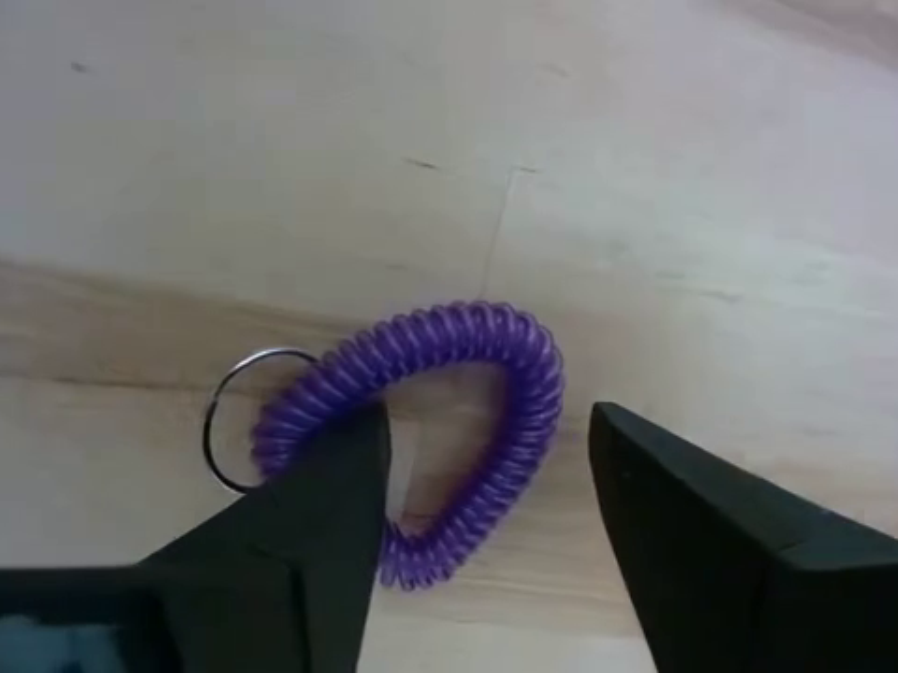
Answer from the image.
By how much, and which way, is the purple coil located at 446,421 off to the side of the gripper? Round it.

1 centimetre to the left

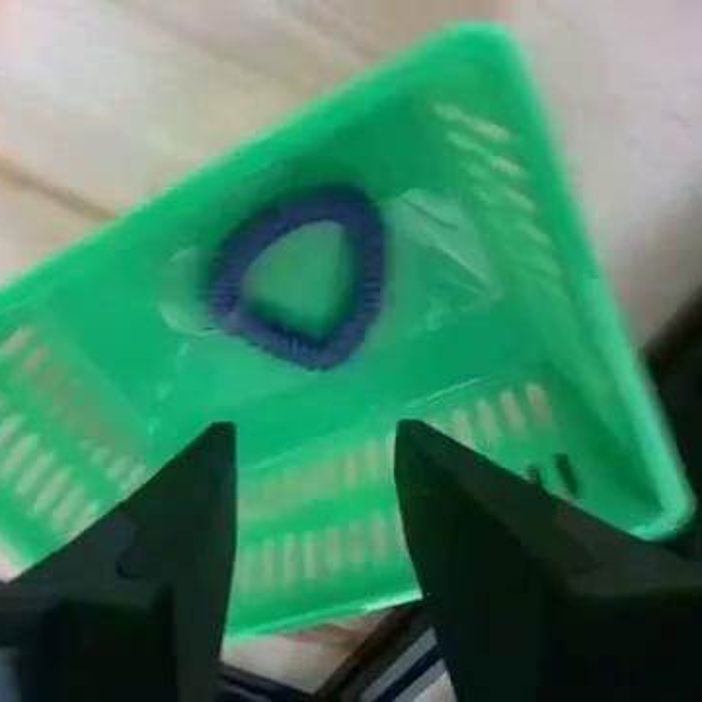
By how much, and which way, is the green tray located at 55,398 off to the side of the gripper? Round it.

7 centimetres to the left

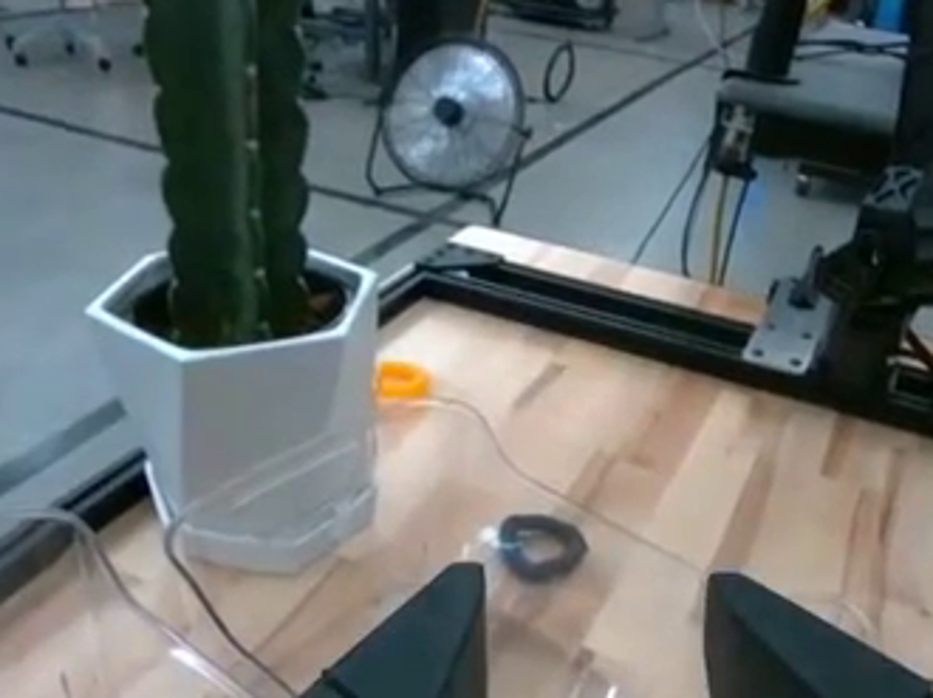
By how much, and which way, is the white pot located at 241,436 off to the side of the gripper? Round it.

15 centimetres to the left

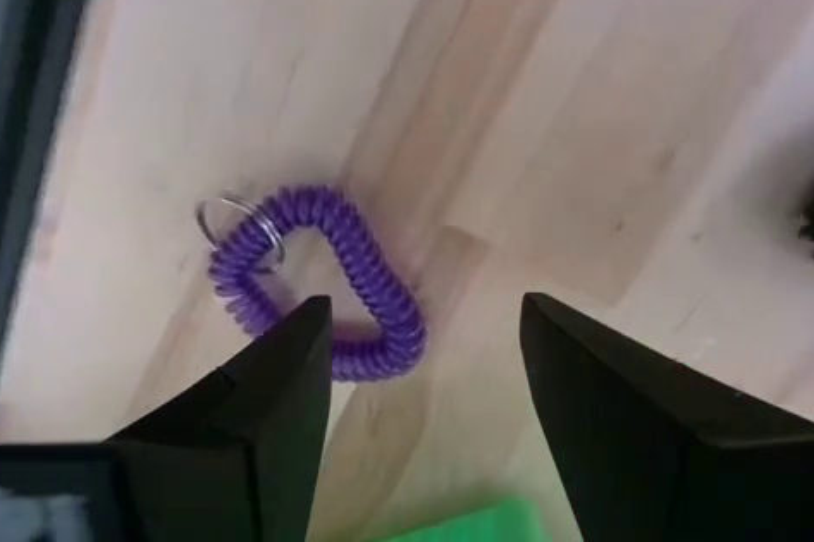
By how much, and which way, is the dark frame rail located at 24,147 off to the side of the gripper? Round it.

10 centimetres to the left

